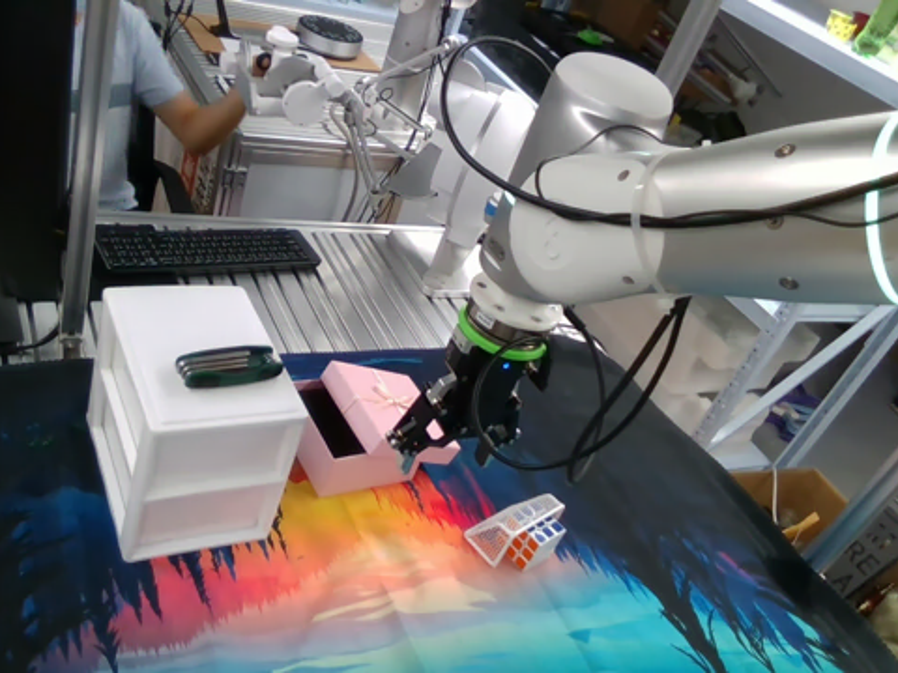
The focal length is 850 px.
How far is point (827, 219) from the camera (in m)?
0.418
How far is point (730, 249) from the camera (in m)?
0.463
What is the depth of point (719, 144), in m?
0.488
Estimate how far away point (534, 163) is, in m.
0.693
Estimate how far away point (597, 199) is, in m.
0.522
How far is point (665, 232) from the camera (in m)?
0.491
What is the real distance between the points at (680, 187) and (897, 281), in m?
0.122
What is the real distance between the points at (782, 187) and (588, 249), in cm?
12.4
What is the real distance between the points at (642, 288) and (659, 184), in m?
0.068
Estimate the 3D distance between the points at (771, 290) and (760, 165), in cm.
6.9
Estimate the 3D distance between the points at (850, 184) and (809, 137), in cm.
4.2
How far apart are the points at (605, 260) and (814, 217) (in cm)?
12.8
